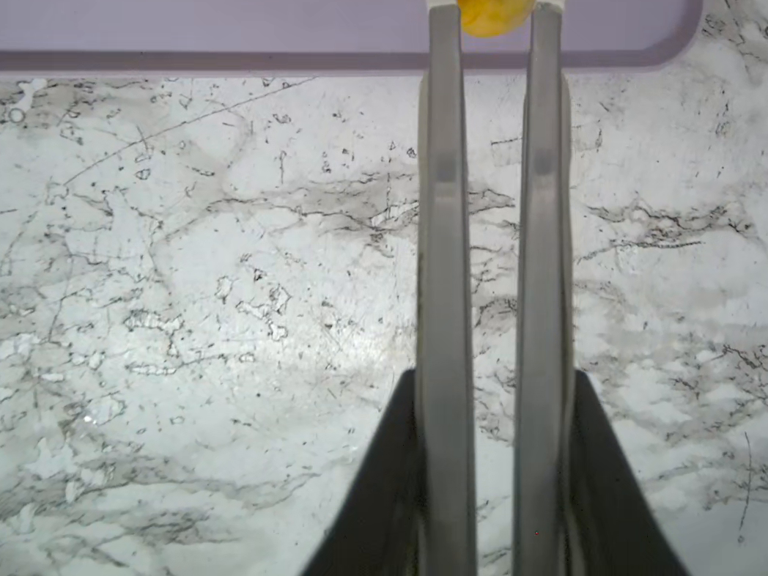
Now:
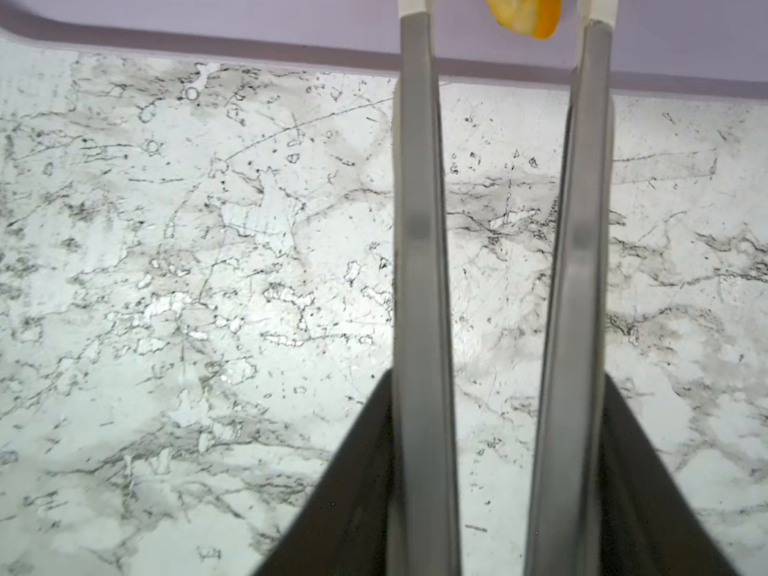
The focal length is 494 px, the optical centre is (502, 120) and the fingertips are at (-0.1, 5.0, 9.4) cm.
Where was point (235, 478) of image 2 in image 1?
[112, 524]
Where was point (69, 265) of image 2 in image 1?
out of view
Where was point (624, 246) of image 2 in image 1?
[515, 228]
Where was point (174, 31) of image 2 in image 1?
out of view
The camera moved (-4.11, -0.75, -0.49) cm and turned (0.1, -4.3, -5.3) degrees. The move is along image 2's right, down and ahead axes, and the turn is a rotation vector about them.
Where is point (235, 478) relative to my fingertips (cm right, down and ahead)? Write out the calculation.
Match in image 1: (112, 524)
Lens distortion: small
With the camera's turn undone = (112, 524) rotated by (-0.1, 4.3, 5.3) degrees = (136, 469)
Shift in x = 136 − 235 = -99 px
Pixels from centre = 136 − 502 = -366 px
Depth = (focal length × move right − pixels from centre × move ahead) / shift = (494 × (-4.11) − (-366) × (-0.49)) / (-99) = (-2030.34 − 179.34) / (-99) = -2209.68 / (-99) = 22.3 cm
Right of the camera ≈ -12.1 cm
Down from the camera ≈ 15.2 cm
Offset = (right, down, depth) − fingertips = (-12.1, 15.2, 22.3) − (-0.1, 5.0, 9.4) = (-12.0, 10.2, 12.9) cm
Between the fingers? no
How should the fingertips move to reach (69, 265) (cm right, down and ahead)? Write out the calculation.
Match in image 1: out of view, so can't triangulate
Depth by eye ≈ 20.8 cm
Right of the camera ≈ -18.2 cm
Down from the camera ≈ 5.7 cm
Offset = (right, down, depth) − fingertips = (-18.2, 5.7, 20.8) − (-0.1, 5.0, 9.4) = (-18.1, 0.7, 11.4) cm
Between the fingers? no
